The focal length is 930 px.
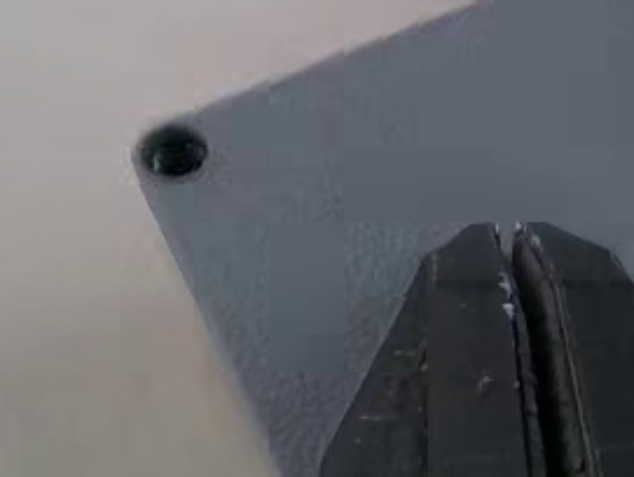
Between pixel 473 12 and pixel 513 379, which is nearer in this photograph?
pixel 513 379

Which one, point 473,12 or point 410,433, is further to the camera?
point 473,12

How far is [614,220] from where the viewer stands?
0.359ft

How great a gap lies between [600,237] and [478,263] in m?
0.03

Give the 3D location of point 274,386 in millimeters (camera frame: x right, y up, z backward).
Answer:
(-4, -16, -101)

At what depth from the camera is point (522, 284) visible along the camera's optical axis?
88 millimetres

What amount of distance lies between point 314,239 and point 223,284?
0.038ft

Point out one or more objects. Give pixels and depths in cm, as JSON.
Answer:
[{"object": "lid", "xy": [548, 199], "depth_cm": 11.1}]

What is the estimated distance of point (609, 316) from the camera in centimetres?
7.3

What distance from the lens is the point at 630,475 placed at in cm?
6.0

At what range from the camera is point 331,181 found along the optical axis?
0.11 metres

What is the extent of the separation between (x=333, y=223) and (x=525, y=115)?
2.9 cm

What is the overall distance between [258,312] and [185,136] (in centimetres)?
2.6

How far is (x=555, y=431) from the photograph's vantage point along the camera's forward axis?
0.07 m

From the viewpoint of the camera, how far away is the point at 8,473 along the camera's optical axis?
0.15m

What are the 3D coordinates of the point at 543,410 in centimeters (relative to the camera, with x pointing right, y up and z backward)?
(1.8, -1.3, -7.0)

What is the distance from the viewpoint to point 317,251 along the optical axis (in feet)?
0.35

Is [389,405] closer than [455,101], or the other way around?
[389,405]
